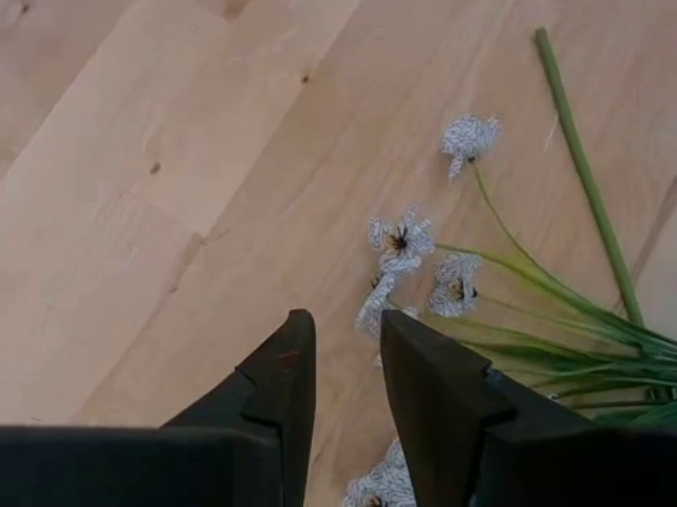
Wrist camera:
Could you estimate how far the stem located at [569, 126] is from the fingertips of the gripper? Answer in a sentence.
Right now, the stem located at [569, 126] is 198 millimeters from the gripper tips.
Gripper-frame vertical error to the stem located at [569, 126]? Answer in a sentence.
For the arm to point straight at the stem located at [569, 126], its up/down shift in gripper coordinates is 40 millimeters up.
